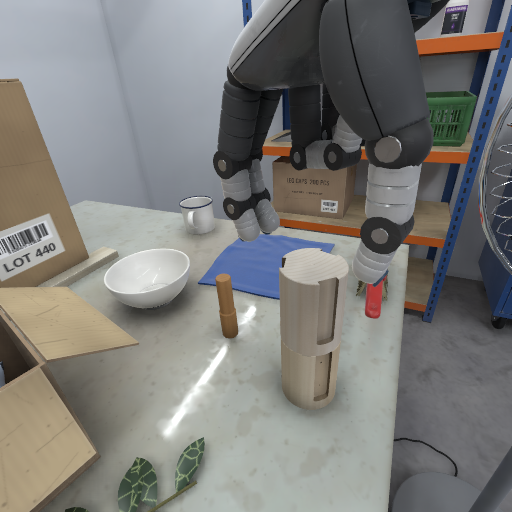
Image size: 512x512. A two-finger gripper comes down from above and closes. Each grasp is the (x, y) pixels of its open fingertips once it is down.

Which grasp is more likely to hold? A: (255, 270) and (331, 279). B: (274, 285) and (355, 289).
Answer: B

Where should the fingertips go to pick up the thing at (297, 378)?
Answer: [[271, 286], [357, 291]]

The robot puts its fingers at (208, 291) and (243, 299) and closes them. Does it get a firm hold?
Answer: Yes

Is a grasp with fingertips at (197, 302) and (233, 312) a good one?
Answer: No

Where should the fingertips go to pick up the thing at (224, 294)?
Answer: [[210, 297], [240, 293]]

